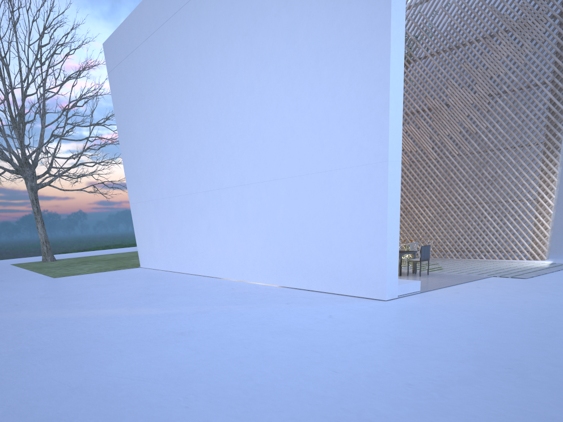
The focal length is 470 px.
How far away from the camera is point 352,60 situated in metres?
5.58

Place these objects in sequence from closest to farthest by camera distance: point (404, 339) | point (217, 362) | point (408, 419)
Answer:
point (408, 419) → point (217, 362) → point (404, 339)

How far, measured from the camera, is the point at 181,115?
8.78 meters

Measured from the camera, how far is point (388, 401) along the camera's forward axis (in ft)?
7.65

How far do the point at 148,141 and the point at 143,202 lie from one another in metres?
1.29

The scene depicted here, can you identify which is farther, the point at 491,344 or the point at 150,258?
the point at 150,258

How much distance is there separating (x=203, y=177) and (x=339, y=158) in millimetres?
3224

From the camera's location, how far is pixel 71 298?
23.1 ft

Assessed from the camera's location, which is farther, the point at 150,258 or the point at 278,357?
the point at 150,258

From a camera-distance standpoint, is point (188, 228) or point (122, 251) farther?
point (122, 251)

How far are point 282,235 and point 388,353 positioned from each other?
3.59m

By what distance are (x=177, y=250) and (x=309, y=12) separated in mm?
4903

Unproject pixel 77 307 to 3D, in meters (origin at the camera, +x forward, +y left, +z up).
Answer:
(6.16, 2.70, -1.19)

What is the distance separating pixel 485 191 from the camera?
8531 mm

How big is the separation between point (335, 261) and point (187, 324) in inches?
80.6

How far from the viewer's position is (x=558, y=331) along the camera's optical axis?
3504 millimetres

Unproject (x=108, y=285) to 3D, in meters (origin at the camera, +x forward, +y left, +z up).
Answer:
(8.27, 3.01, -1.22)

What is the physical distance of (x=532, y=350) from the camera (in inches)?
121

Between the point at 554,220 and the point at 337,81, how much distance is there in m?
4.45

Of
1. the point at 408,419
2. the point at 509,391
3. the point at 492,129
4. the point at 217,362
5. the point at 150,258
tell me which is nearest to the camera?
the point at 408,419

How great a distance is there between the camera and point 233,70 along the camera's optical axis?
7395 millimetres

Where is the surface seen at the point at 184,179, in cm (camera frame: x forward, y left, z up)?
(894, 169, 49)

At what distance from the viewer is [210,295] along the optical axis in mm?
6421
